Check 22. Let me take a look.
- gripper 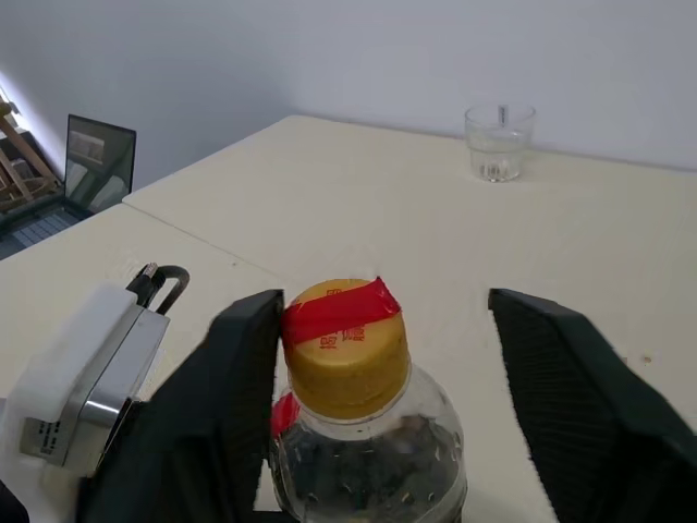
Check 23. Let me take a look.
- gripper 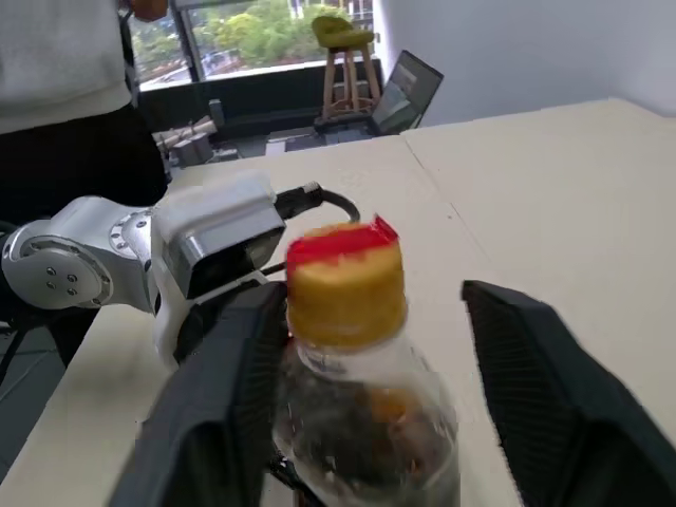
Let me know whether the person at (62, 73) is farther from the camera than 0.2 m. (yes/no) yes
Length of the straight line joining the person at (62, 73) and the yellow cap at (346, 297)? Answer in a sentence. The Euclidean distance from the person at (62, 73) to the yellow cap at (346, 297) measures 0.668 m.
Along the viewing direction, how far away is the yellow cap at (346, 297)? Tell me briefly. The depth of the yellow cap at (346, 297) is 0.092 m.
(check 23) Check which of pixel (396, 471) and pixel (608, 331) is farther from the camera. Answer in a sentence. From the camera's viewpoint, the farther of pixel (396, 471) and pixel (608, 331) is pixel (608, 331).
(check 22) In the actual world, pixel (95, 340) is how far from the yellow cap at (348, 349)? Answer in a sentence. Measured point to point, pixel (95, 340) and the yellow cap at (348, 349) are 0.080 m apart.
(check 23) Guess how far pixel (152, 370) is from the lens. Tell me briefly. Pixel (152, 370) has a depth from the camera of 0.348 m.
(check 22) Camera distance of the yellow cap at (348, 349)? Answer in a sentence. The yellow cap at (348, 349) lies at roughly 0.091 m from the camera.
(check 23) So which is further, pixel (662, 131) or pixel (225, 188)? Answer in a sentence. In terms of distance to the camera, between pixel (662, 131) and pixel (225, 188) the larger belongs to pixel (662, 131).
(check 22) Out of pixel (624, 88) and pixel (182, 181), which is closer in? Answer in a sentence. In the comparison between pixel (624, 88) and pixel (182, 181), the closer to the camera is pixel (624, 88).
